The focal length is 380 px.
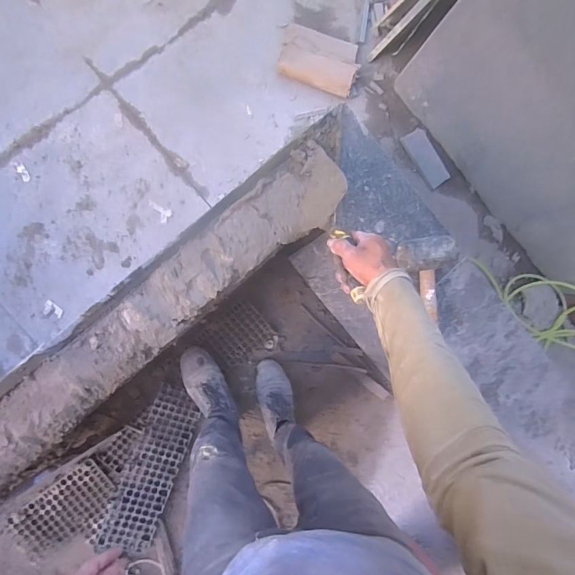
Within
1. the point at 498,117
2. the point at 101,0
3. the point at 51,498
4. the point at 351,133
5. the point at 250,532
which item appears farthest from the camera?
the point at 51,498

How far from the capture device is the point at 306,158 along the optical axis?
0.741 metres

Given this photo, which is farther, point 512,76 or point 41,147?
point 41,147

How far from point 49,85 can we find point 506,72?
4.035 feet

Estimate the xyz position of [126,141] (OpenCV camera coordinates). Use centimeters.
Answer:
(-47.5, -43.1, 111.6)

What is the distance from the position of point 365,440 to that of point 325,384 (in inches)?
10.12

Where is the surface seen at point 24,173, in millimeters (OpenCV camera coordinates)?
(-747, -323, 1076)

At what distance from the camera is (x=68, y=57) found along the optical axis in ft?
3.630

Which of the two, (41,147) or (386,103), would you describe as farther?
(386,103)

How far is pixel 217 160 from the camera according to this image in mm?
1145

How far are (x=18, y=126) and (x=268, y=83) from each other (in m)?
0.738

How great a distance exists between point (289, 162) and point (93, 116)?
72.2 cm

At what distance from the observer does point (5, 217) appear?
107.0 centimetres

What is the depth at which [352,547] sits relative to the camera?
49.4cm

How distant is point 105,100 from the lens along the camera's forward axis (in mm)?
1112

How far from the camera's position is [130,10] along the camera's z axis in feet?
3.715

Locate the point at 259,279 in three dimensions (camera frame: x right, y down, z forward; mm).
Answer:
(-97, -30, 1343)

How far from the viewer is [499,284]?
49.53 inches

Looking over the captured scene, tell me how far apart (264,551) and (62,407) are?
0.453 metres

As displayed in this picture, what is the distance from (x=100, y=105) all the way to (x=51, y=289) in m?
0.557

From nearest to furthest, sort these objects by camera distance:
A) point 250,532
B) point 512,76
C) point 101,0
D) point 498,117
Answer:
point 250,532, point 512,76, point 498,117, point 101,0

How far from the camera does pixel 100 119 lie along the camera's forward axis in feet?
3.636

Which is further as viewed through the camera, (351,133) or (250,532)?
(351,133)
